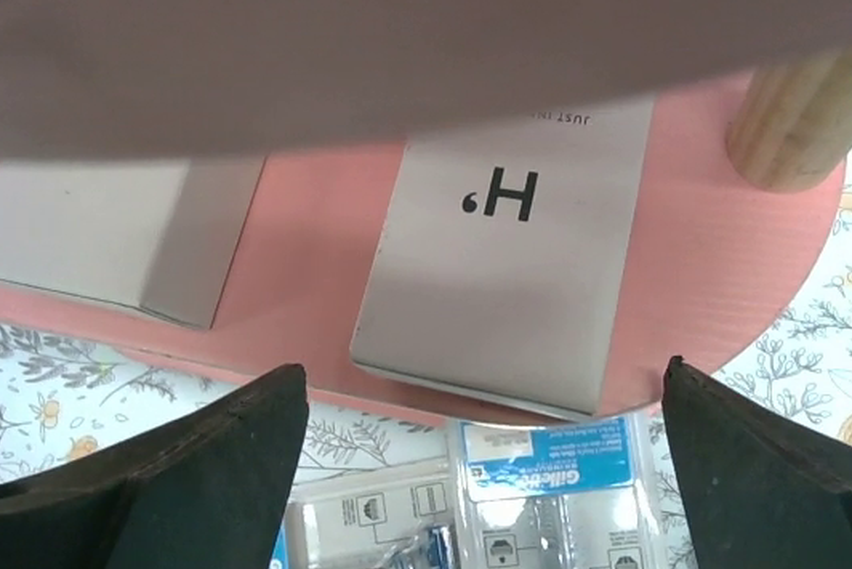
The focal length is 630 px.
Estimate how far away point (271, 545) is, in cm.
12.6
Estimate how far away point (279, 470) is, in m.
0.129
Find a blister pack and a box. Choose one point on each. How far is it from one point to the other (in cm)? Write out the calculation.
Blister pack: at (562, 544), depth ≈ 31.9 cm
Box: at (135, 236), depth ≈ 15.6 cm
Offset in the image plane ≈ 18.8 cm
Depth offset = 31.9 - 15.6 = 16.3 cm
Distance = sqrt(offset in the image plane^2 + depth offset^2) = sqrt(18.8^2 + 16.3^2) = 24.9 cm
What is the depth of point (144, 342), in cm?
18.5
